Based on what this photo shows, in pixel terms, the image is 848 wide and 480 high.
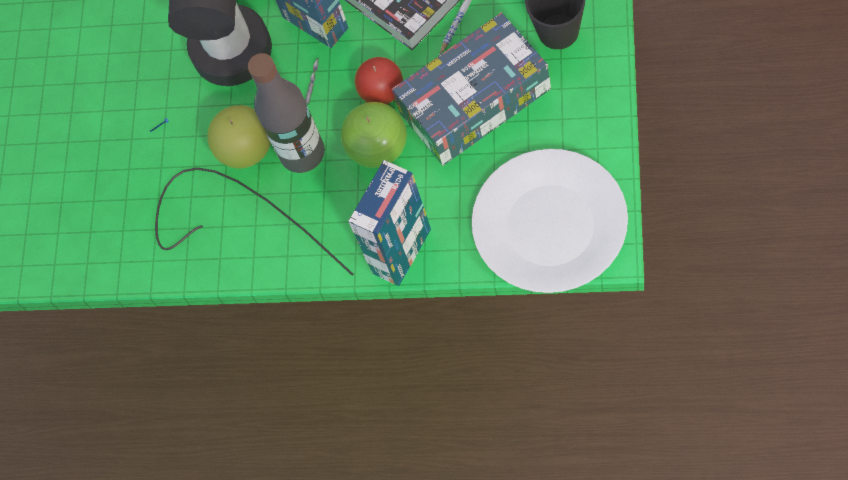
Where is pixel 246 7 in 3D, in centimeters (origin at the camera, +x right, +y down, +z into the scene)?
(-23.2, -30.4, 205.9)

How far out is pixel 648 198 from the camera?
2.903 m

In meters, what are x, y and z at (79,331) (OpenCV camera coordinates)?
(-0.647, 0.172, 2.953)

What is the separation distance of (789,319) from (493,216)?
1038 mm

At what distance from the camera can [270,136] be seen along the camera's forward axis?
191.0 cm

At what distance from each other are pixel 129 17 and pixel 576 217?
67.3 cm

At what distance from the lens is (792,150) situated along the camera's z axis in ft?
9.519

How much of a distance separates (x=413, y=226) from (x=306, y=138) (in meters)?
0.178

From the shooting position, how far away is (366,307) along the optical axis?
2.895 m

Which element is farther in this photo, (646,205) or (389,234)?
(646,205)

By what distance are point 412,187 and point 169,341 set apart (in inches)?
48.44

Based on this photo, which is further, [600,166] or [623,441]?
[623,441]

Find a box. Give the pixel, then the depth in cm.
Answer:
[472,88], 193.0 cm

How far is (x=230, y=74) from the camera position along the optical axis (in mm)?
2025

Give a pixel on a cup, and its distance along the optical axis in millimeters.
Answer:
(556, 21), 2023 millimeters

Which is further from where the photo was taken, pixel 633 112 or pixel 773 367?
pixel 773 367

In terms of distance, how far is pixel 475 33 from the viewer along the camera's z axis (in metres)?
1.958

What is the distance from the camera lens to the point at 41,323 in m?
2.970

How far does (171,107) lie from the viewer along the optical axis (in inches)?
80.91
